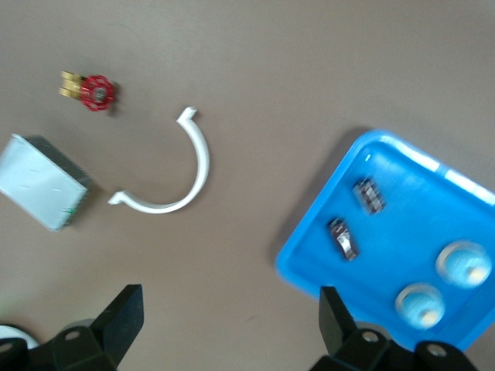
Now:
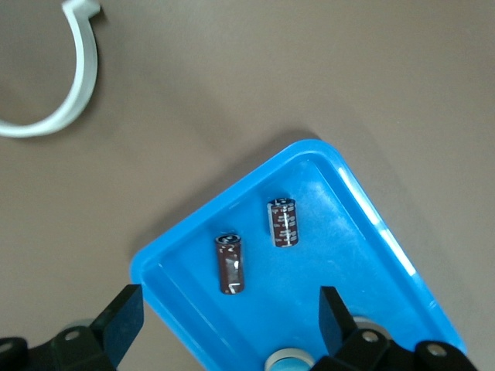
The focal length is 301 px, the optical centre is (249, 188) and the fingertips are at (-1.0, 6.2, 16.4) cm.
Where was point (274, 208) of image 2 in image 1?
[360, 188]
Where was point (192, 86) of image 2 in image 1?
[269, 132]
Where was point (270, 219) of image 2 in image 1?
[358, 197]
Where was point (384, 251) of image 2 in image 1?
[453, 186]
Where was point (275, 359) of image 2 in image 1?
[403, 297]
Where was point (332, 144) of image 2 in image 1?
[383, 127]
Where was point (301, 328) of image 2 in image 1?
[415, 266]
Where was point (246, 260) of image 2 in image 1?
[352, 233]
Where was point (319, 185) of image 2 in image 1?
[384, 159]
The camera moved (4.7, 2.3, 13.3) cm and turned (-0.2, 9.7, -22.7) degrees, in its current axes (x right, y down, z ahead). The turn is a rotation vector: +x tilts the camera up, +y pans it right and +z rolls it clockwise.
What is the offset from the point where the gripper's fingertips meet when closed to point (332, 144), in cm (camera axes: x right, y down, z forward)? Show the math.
Match in image 1: (383, 127)
Lens distortion: small
Without the rotation = (383, 127) rotated by (0.2, -9.7, 22.7) degrees = (339, 173)
Disparity in y = 173 - 144 = 29 px
Pixels from centre = 173 - 188 = -15 px
Depth = (focal length · move down - pixels from centre · move ahead) / disparity = (301 · 2.3 - (-15) · 13.3) / 29 = (692.3 - (-199.5)) / 29 = 891.8 / 29 = 30.8 cm
Right of the camera = (x - centre x) · depth / focal length = (332 - 249) · 30.8 / 301 = 8.5 cm
Down from the camera = (y - centre y) · depth / focal length = (144 - 188) · 30.8 / 301 = -4.5 cm
Offset = (right, down, depth) - fingertips = (8.5, -4.5, 30.8) - (-1.0, 6.2, 16.4) = (9.5, -10.7, 14.4) cm
Would the fingertips close on that exact spot? no
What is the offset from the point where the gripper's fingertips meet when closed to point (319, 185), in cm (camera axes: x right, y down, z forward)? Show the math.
Match in image 1: (384, 159)
Lens distortion: small
Without the rotation = (384, 159) rotated by (0.2, -9.7, 22.7) degrees = (329, 201)
Disparity in y = 201 - 185 = 16 px
Pixels from centre = 201 - 188 = 13 px
Depth = (focal length · move down - pixels from centre · move ahead) / disparity = (301 · 2.3 - 13 · 13.3) / 16 = (692.3 - 172.9) / 16 = 519.4 / 16 = 32.5 cm
Right of the camera = (x - centre x) · depth / focal length = (319 - 249) · 32.5 / 301 = 7.6 cm
Down from the camera = (y - centre y) · depth / focal length = (185 - 188) · 32.5 / 301 = -0.3 cm
Offset = (right, down, depth) - fingertips = (7.6, -0.3, 32.5) - (-1.0, 6.2, 16.4) = (8.6, -6.5, 16.1) cm
Would the fingertips close on that exact spot? no
